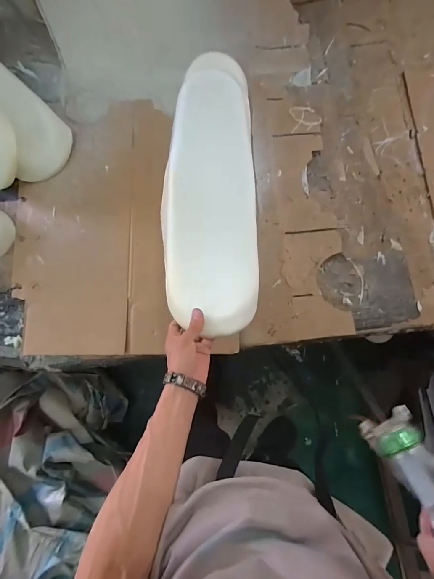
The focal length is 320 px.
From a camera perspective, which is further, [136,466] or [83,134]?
[83,134]

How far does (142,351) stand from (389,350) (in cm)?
98.7

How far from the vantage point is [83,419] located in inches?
49.04

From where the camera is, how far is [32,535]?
111.6cm

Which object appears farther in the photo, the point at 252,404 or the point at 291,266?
the point at 252,404

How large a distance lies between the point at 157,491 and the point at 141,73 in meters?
0.90

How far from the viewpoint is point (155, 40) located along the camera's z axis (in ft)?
2.50

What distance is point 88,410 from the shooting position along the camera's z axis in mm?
1248

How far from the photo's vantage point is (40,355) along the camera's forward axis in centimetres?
72.3

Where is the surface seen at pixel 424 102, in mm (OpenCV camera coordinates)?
(531, -477, 813)

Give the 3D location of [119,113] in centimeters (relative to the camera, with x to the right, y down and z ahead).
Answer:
(-24.0, -43.3, 78.2)

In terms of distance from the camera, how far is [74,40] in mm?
738

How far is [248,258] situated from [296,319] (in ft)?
0.74

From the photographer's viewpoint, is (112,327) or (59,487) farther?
(59,487)

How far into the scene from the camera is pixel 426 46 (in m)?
0.85

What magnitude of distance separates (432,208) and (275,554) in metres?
0.78

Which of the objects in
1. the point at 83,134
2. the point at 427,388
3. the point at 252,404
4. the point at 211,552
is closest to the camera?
the point at 211,552

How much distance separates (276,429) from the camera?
1.30 metres

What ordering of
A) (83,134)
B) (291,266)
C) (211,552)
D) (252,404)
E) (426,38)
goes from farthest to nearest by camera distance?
(252,404) → (426,38) → (83,134) → (291,266) → (211,552)

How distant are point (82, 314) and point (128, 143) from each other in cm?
42.4

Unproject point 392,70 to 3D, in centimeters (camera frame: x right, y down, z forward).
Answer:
(45.8, -57.0, 82.8)

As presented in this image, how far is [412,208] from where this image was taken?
2.482 feet

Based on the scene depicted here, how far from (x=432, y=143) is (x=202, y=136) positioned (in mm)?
639
